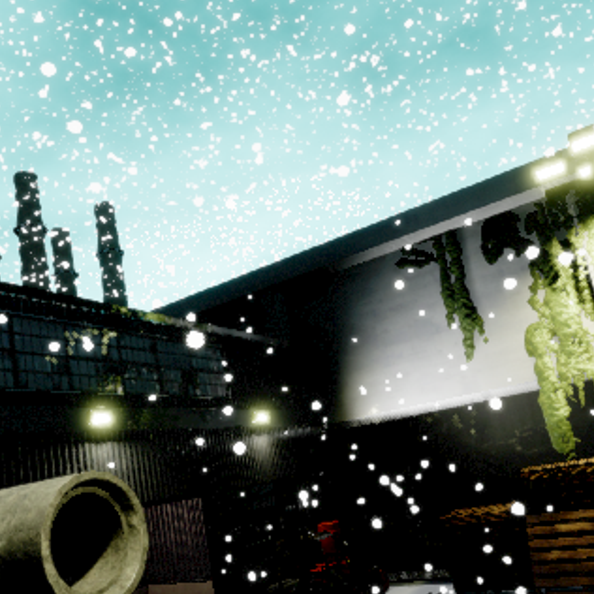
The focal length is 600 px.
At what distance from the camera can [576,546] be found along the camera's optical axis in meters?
13.3

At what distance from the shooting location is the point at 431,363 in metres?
18.7

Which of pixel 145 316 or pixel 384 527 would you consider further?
pixel 384 527

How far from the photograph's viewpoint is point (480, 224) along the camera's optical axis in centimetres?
1883

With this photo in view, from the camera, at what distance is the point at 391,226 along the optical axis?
1908 cm

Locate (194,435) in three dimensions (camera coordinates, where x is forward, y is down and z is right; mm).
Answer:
(13930, 3344, -2471)

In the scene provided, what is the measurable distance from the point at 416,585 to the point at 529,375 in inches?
266

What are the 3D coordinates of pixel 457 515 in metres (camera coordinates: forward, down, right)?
(15.07, 5.59, 4.02)

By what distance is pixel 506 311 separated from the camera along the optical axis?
59.0ft

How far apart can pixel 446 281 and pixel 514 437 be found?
6.39 metres

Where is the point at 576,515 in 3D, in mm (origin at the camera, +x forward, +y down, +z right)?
(13671, 4996, 6235)

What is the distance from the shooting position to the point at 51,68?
702 centimetres

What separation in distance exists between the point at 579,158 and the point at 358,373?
28.2 feet

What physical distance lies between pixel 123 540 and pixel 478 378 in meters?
14.9

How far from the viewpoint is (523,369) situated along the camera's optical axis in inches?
688

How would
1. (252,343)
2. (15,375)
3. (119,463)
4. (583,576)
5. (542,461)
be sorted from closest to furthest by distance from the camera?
1. (15,375)
2. (119,463)
3. (583,576)
4. (252,343)
5. (542,461)

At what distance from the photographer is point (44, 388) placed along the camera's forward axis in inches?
424

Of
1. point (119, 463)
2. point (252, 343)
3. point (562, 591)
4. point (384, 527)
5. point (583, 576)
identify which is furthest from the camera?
point (384, 527)

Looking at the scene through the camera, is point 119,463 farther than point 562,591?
No

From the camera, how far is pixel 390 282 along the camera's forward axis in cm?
1987

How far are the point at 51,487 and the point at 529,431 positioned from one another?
19.4 m

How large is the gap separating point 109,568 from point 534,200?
54.5 feet

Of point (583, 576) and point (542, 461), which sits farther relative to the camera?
point (542, 461)
